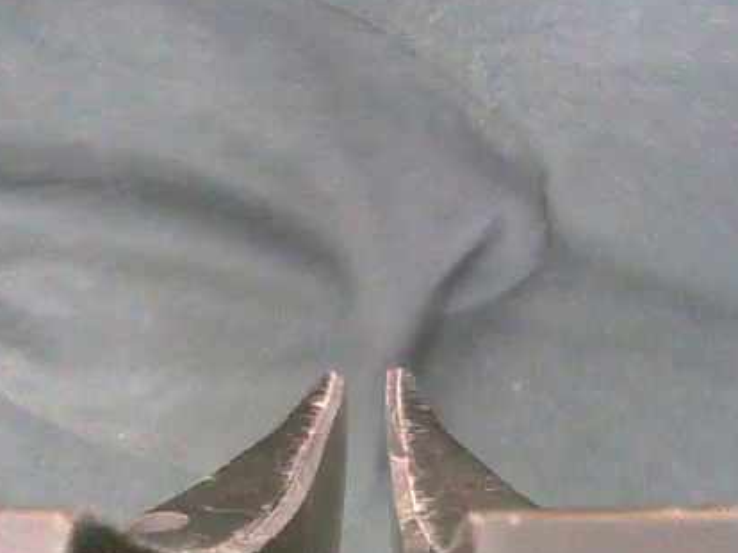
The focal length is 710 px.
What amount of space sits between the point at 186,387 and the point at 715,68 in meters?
0.19

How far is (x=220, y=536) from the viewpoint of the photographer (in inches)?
2.62

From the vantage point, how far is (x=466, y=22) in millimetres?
196

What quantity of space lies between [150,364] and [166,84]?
0.09 metres

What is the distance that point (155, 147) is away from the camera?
0.736 feet

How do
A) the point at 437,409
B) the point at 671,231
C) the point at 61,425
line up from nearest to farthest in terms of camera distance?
the point at 671,231, the point at 437,409, the point at 61,425

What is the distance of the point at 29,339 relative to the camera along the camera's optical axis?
252 mm

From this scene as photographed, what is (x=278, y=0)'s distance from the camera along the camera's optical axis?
0.675 ft

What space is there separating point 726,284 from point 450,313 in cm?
7.9

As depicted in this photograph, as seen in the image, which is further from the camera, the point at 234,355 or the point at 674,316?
the point at 234,355

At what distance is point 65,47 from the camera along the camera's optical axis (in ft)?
0.73

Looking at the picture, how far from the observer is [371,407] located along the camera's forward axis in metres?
0.23

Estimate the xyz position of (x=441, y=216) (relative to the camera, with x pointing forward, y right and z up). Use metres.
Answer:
(0.209, 0.021, 0.018)

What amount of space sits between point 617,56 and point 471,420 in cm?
11.5

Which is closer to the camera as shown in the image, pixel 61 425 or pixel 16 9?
pixel 16 9

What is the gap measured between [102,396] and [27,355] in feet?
0.10

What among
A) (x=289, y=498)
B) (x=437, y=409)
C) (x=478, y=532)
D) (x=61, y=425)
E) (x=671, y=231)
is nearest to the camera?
(x=478, y=532)

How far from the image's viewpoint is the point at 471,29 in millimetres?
196

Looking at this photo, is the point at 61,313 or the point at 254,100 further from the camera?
the point at 61,313

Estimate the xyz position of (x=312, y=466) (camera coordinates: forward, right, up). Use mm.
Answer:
(93, -7, -25)

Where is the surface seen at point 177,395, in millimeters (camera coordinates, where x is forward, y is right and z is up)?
(243, -66, -41)

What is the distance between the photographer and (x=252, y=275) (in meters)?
0.23

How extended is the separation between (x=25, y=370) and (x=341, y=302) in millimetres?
123
